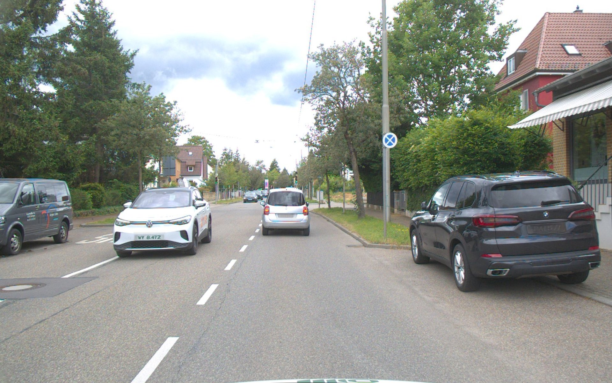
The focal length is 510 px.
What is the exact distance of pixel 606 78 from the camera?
13770 mm

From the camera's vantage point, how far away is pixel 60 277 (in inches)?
386

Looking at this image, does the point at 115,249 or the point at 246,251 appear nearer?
the point at 246,251

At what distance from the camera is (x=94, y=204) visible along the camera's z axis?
101 ft

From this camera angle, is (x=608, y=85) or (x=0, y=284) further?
(x=608, y=85)

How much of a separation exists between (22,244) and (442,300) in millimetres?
11409

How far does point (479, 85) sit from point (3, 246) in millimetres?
22409

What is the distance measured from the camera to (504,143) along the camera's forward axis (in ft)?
53.2

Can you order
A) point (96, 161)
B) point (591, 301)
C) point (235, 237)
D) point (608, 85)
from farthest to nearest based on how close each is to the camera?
point (96, 161) → point (235, 237) → point (608, 85) → point (591, 301)

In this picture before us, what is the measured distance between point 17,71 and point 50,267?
47.9 feet

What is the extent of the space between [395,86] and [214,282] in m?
20.3

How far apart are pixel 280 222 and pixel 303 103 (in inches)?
257

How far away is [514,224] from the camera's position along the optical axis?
23.8 feet

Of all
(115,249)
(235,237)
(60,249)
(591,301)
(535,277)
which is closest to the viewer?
(591,301)

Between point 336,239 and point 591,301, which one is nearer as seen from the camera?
point 591,301

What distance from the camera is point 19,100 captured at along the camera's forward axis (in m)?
25.4

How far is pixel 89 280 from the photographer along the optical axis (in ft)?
31.0

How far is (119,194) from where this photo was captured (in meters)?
34.8

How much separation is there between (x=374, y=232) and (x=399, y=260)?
4.69 metres

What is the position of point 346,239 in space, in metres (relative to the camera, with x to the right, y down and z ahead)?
(1.15, 1.58, 16.76)

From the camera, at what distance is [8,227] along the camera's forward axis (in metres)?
13.3

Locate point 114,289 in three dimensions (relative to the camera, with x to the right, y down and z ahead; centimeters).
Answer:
(-322, 158, 843)

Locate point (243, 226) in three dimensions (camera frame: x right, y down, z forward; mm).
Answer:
(-2945, 1585, 22332)
